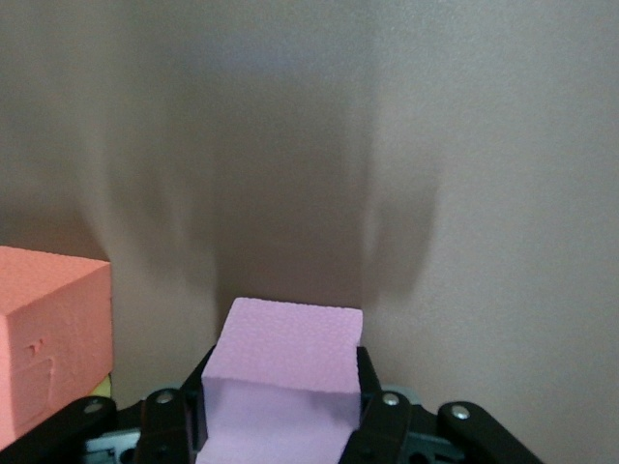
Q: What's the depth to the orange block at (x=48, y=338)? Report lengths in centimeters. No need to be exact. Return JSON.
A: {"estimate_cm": 15}
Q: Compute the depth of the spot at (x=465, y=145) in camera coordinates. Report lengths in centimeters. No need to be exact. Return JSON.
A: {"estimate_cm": 15}
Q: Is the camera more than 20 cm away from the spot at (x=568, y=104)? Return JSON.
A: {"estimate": false}
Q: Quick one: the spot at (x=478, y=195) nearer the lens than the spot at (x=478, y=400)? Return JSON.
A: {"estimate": true}
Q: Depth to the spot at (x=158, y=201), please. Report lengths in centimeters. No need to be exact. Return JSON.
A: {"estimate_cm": 17}
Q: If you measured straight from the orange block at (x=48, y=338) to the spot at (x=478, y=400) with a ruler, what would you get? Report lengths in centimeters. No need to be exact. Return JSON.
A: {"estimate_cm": 19}
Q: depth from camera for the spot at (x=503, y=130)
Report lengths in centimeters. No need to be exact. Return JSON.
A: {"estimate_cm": 15}
